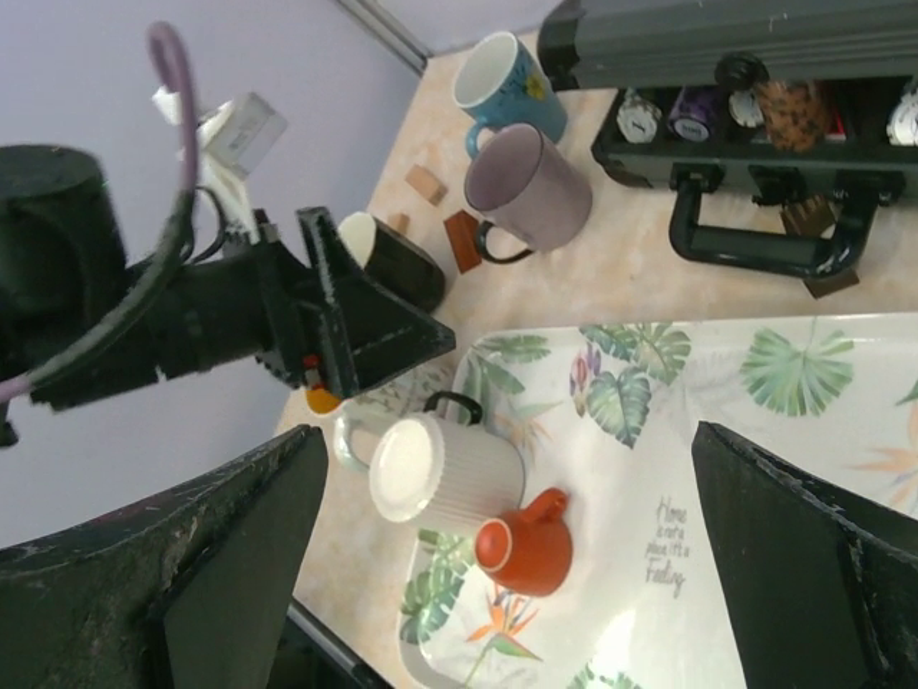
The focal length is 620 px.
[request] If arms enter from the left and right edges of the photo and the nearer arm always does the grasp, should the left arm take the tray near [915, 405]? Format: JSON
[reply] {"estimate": "no"}
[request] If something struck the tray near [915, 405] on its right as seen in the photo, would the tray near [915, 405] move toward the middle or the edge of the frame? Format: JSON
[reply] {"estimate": "the middle"}
